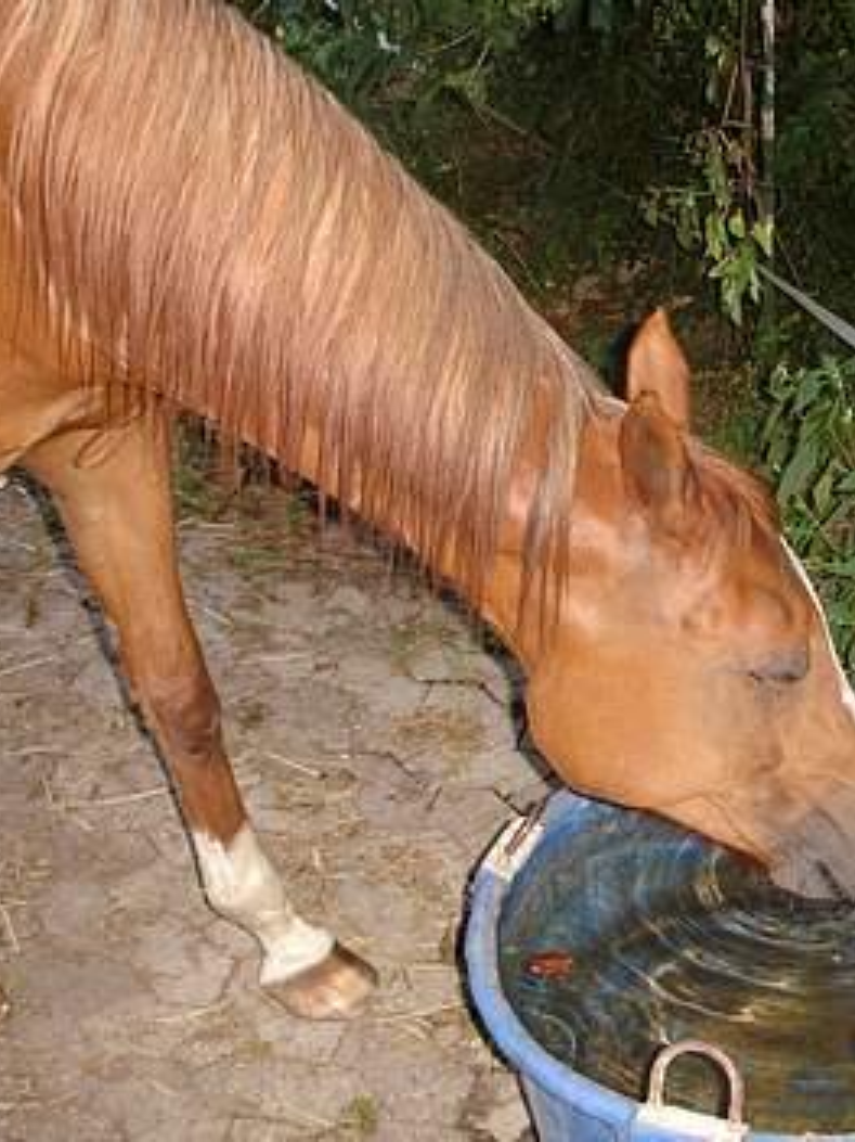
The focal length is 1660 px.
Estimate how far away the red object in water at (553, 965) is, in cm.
226.2
